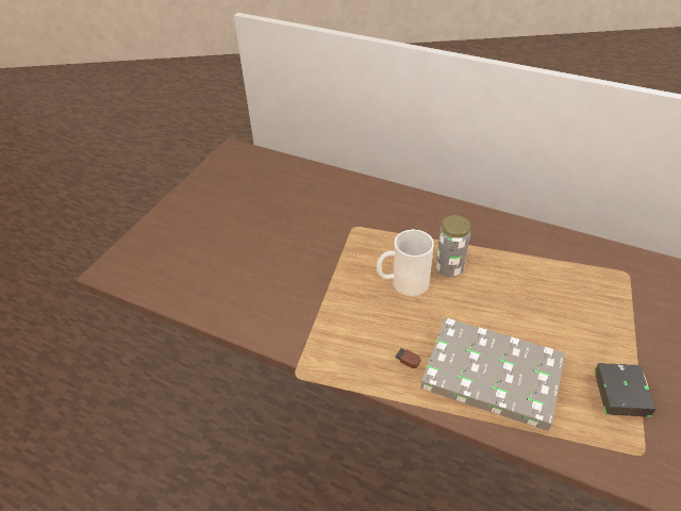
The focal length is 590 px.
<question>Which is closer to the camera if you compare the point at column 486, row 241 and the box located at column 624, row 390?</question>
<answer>the box located at column 624, row 390</answer>
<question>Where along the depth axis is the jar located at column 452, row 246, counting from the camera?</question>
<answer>117.5 centimetres</answer>
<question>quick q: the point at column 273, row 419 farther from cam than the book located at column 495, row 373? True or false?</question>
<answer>true</answer>
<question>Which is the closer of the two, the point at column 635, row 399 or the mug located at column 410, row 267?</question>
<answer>the point at column 635, row 399</answer>
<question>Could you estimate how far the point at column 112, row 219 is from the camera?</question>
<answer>270.7 centimetres</answer>
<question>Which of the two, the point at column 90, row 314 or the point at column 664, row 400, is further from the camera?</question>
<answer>the point at column 90, row 314</answer>
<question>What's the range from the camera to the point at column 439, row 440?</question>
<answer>188.9 centimetres</answer>
